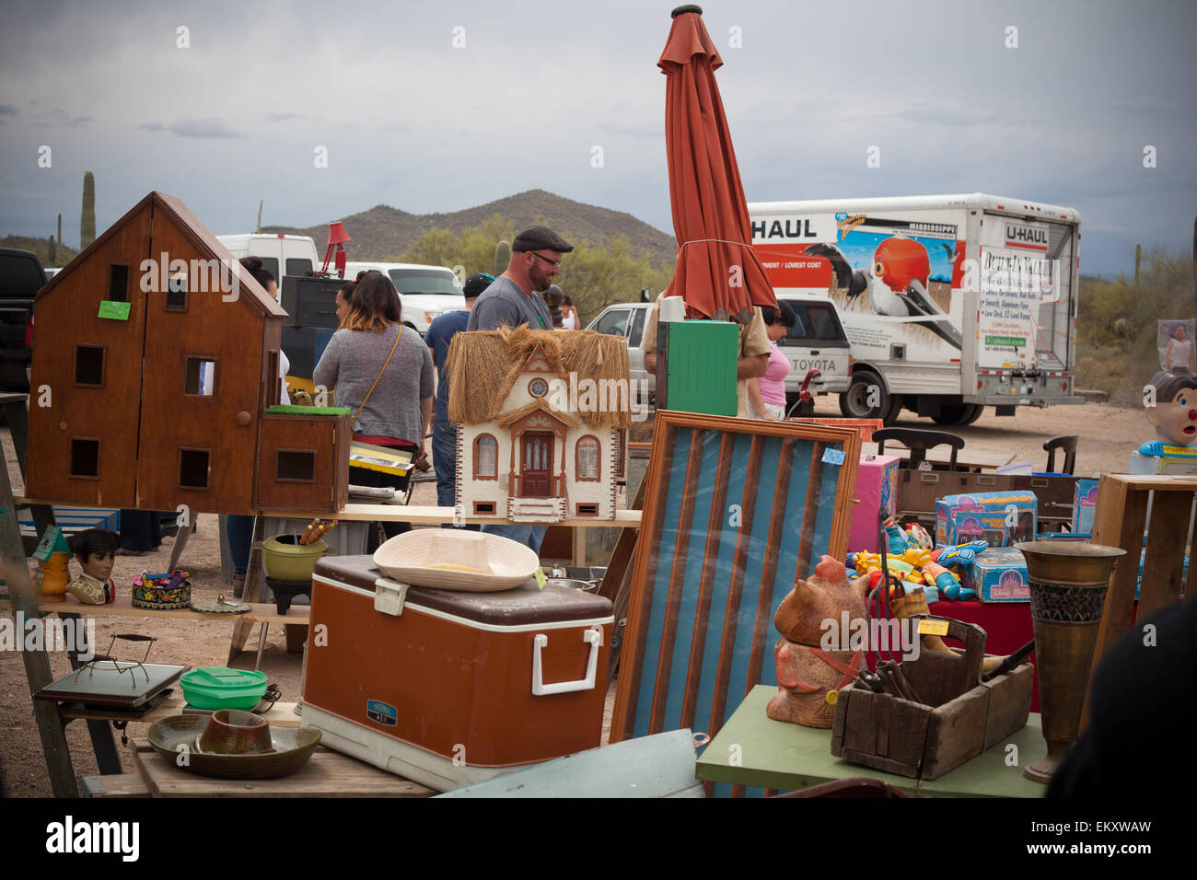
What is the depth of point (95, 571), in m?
4.074
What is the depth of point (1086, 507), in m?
4.727
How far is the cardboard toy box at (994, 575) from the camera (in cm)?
384.0
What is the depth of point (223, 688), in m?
3.039
